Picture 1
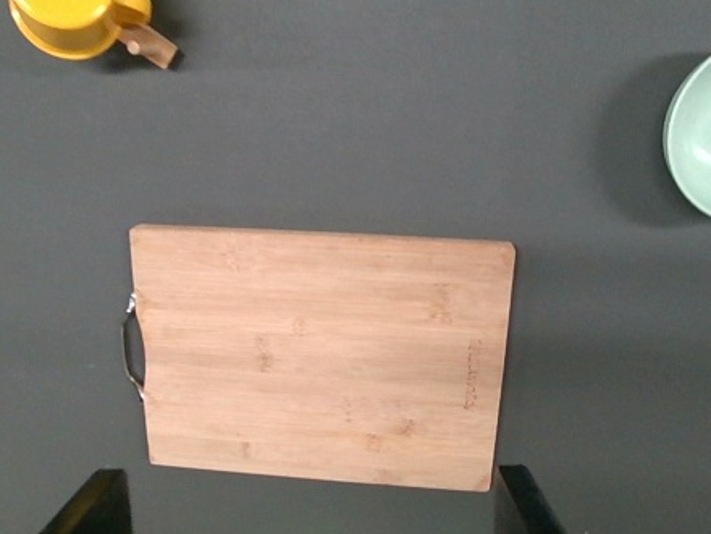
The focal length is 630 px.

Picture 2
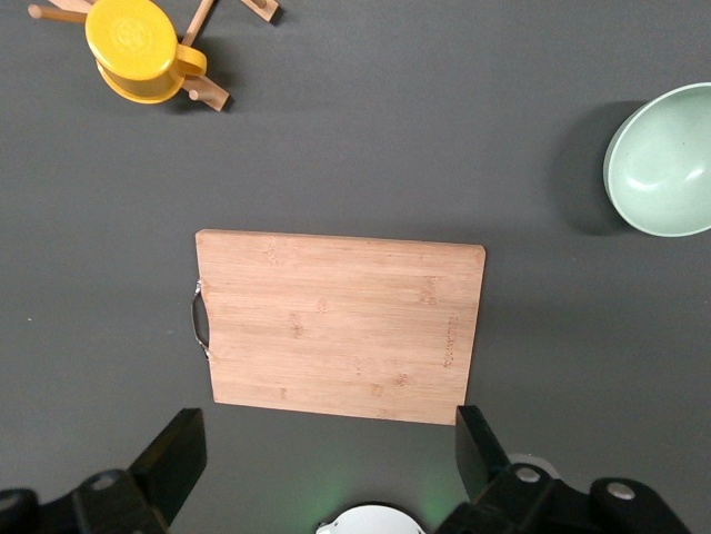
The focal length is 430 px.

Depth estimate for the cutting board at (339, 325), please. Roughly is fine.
The cutting board at (339, 325) is at a depth of 0.52 m.

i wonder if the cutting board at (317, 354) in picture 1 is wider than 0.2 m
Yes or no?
yes

